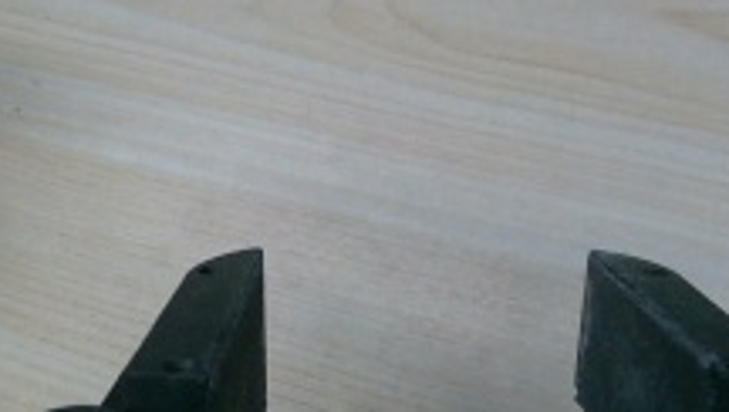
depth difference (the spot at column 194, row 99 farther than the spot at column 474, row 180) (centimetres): 2.5
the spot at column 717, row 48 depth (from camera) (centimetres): 16.3
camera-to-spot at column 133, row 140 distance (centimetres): 17.6
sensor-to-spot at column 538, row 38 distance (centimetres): 17.2
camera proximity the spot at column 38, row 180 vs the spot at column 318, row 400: spot at column 318, row 400
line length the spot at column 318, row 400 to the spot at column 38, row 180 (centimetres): 9.0
